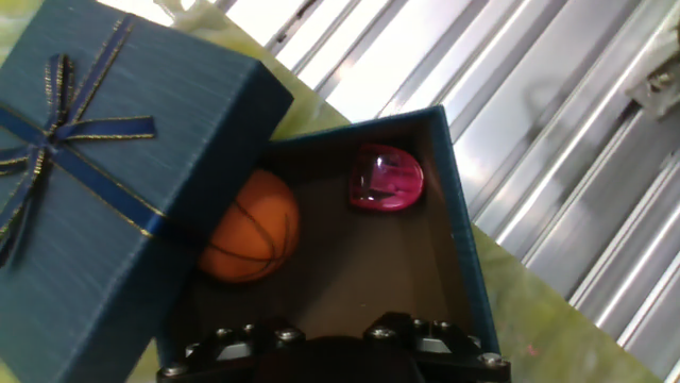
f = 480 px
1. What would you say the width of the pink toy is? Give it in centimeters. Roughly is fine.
Roughly 4 centimetres
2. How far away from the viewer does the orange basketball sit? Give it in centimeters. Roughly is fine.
Roughly 22 centimetres
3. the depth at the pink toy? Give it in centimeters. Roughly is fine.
Roughly 27 centimetres
